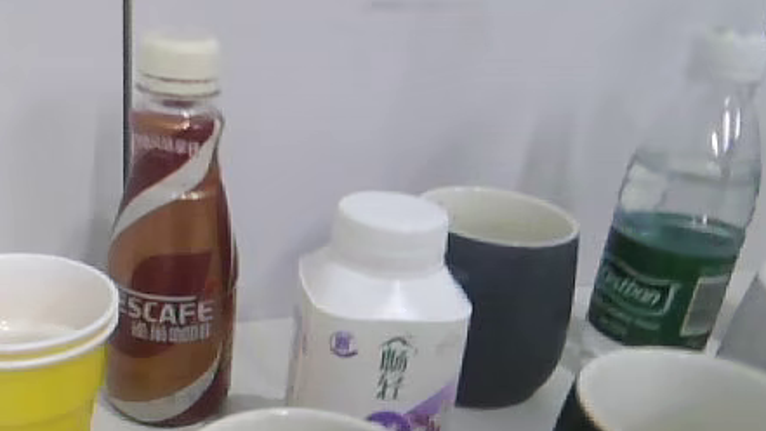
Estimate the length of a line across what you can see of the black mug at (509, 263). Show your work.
True size ≈ 10.8 cm
Edges: (497, 189), (530, 395)
Size in pixels = √((530 - 497)² + (395 - 189)²) = 209 px
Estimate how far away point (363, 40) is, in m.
0.426
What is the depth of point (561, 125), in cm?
49.8
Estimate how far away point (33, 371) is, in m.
0.267
